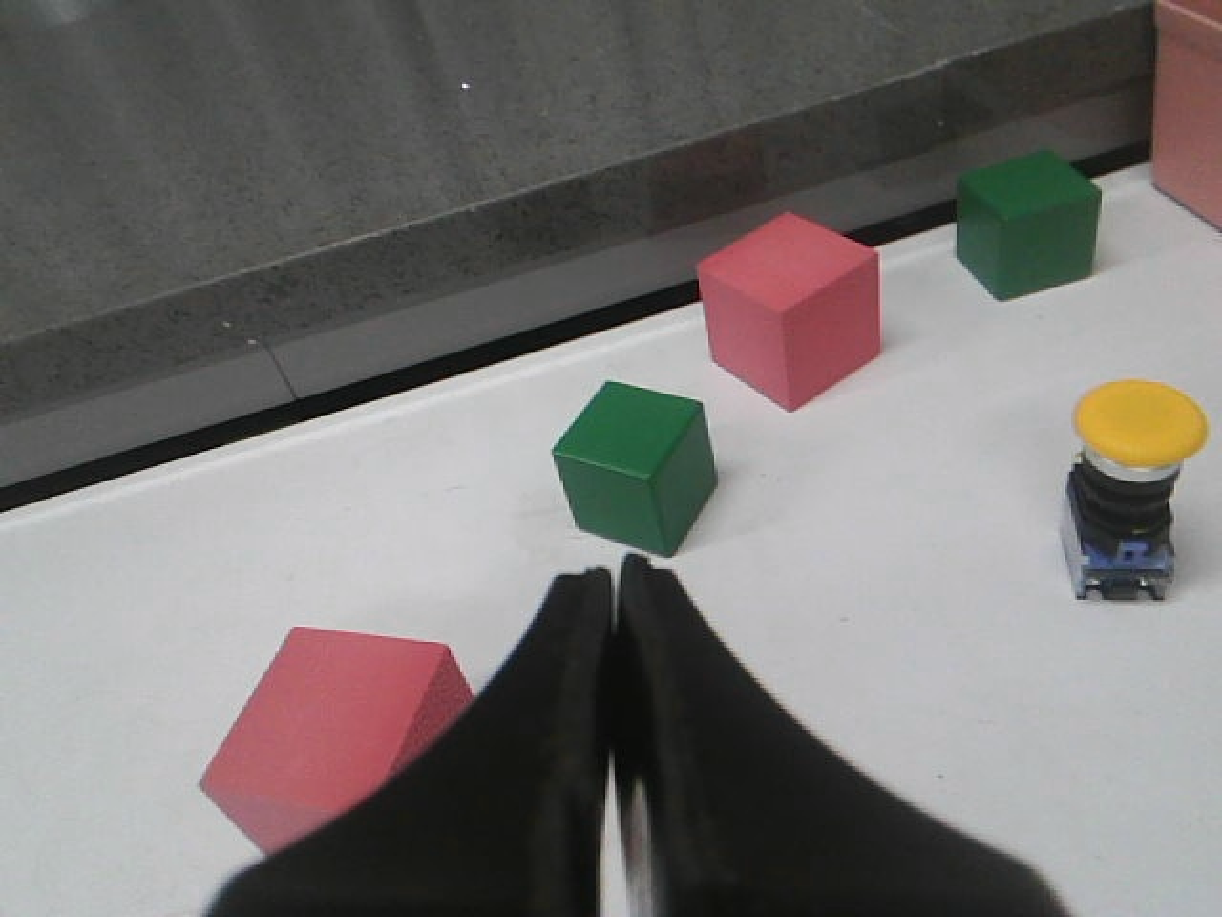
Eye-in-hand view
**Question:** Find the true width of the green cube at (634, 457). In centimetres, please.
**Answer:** 7.0 cm

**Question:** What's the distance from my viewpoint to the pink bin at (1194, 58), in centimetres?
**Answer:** 44.0 cm

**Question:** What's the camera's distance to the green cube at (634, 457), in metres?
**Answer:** 0.373 m

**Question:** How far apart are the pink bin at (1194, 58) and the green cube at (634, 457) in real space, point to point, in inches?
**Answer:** 12.8 in

